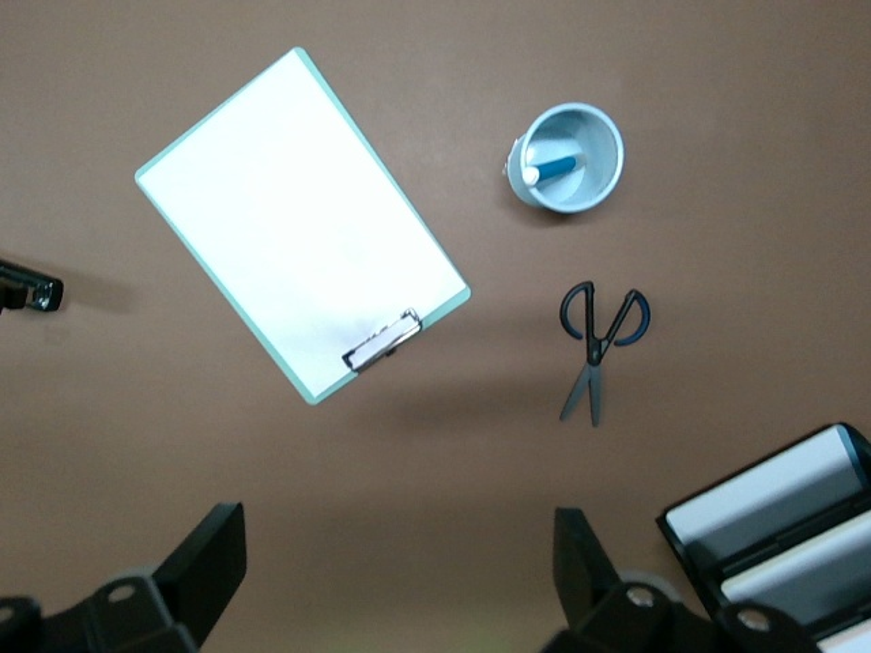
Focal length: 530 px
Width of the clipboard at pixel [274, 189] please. around 12.2 inches
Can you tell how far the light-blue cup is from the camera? around 20.0 inches
